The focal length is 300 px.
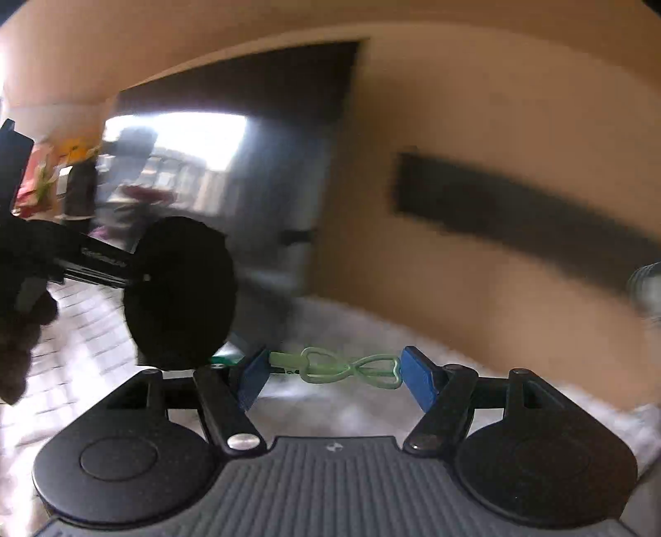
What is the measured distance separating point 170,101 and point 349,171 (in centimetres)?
38.1

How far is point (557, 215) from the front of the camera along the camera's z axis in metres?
0.286

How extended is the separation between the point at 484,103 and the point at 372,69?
6.77 inches

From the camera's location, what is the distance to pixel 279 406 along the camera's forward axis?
41.6 cm

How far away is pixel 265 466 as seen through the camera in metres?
0.049

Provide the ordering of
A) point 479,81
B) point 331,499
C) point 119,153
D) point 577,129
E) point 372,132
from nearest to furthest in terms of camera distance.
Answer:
point 331,499 < point 577,129 < point 479,81 < point 372,132 < point 119,153

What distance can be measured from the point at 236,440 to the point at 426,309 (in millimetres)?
375

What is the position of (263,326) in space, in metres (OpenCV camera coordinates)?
(-0.089, 0.062, 0.370)

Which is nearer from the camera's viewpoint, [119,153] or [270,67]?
[270,67]

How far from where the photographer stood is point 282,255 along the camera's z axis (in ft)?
1.155

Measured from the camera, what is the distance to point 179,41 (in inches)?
19.22

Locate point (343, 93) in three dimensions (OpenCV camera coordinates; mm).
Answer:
(8, -196, 287)

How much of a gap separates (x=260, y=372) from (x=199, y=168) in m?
0.390

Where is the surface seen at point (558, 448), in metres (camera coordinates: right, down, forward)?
(0.046, 0.035, 0.043)

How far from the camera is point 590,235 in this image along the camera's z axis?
0.872 ft

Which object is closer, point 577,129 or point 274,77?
point 577,129

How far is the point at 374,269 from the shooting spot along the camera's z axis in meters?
0.431

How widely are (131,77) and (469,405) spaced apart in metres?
1.207

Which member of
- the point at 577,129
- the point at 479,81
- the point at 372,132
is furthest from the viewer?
the point at 372,132

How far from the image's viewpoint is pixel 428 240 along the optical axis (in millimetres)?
385

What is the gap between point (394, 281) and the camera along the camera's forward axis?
41.9 centimetres

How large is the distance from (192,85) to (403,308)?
20.21 inches

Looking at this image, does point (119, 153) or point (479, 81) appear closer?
point (479, 81)
